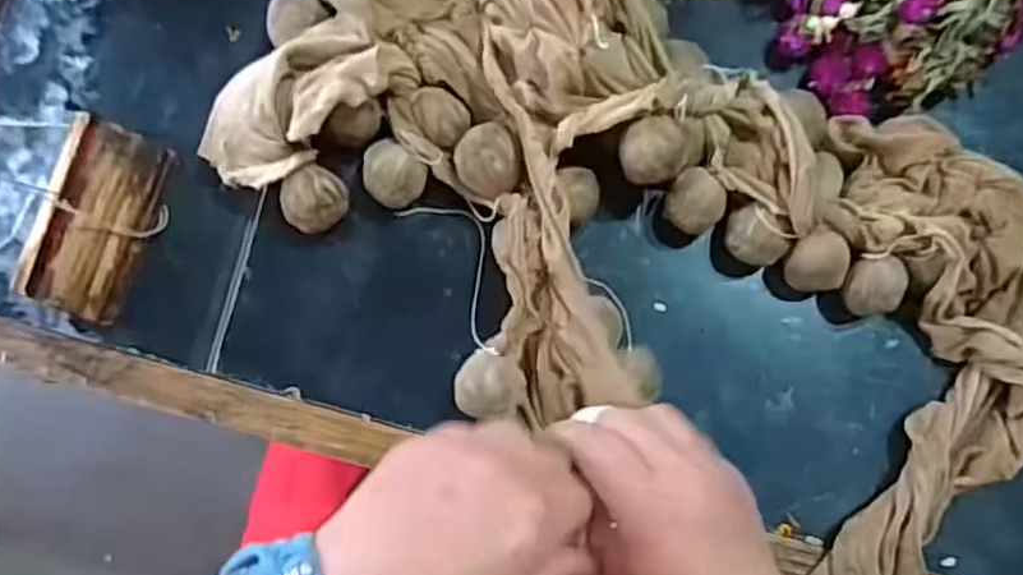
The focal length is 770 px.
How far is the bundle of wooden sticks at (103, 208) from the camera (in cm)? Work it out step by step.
Edges: (136, 133), (63, 314)
Physical span: about 9.8 cm
Apparent span = sqrt((136 - 63)^2 + (314 - 133)^2) = 195 px
Distance from the camera = focal length * physical span / apparent span = 770 * 9.8 / 195 = 38.7 cm
